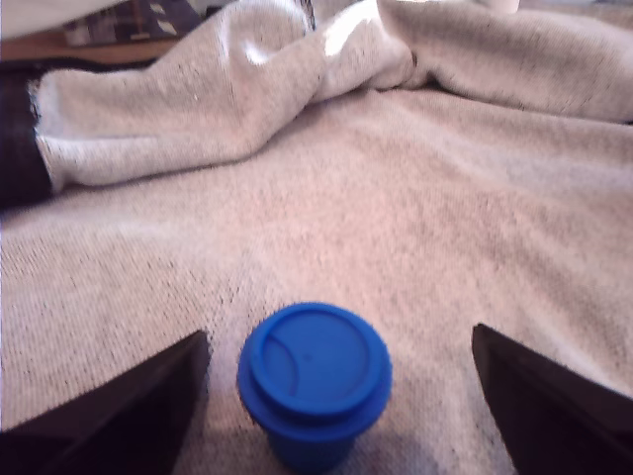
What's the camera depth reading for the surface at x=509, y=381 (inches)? 4.3
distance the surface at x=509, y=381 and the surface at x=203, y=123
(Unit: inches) 7.5
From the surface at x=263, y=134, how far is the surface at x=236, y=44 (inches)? 2.1
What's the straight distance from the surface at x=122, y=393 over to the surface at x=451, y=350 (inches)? 4.1
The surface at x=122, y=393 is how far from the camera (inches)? 3.7
